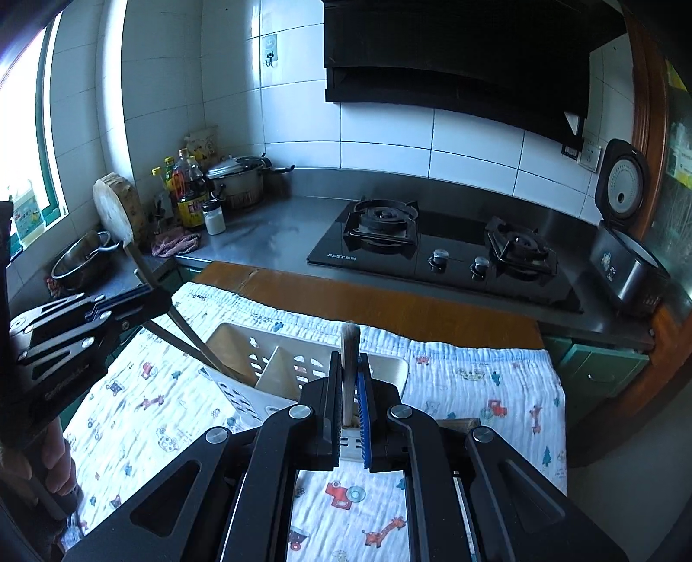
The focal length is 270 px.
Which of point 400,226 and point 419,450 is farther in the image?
point 400,226

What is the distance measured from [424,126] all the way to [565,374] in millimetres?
882

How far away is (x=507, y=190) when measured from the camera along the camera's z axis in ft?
2.58

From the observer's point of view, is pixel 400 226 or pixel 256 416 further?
pixel 400 226

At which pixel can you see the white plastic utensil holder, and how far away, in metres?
(276,367), 0.261 metres

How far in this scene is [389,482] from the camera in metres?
0.25

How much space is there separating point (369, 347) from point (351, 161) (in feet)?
2.50

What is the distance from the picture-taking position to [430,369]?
38.0 centimetres

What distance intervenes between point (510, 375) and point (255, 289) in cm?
51.2

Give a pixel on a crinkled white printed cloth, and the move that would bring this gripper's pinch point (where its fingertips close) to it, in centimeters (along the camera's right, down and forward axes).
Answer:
(476, 380), offset (20.0, 9.5, 22.9)

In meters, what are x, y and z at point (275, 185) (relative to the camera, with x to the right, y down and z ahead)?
(-0.287, -0.448, 1.008)

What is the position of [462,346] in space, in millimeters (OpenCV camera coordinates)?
(201, 89, 419)

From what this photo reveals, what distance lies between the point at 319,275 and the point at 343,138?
58.7 centimetres

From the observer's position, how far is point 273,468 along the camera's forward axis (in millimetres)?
54

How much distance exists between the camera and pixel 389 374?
237 millimetres

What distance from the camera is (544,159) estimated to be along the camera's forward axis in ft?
2.15

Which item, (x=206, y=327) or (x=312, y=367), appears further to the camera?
(x=206, y=327)

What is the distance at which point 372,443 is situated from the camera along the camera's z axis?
0.228 feet

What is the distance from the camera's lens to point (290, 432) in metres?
0.07
